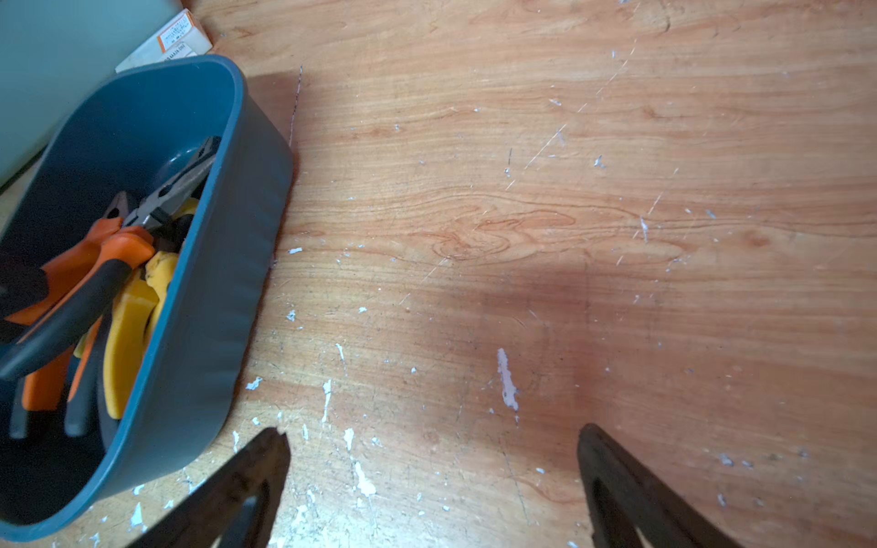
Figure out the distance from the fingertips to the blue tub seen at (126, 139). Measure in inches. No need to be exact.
13 inches.
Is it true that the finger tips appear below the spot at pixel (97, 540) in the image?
No.
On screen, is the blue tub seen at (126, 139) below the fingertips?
No.
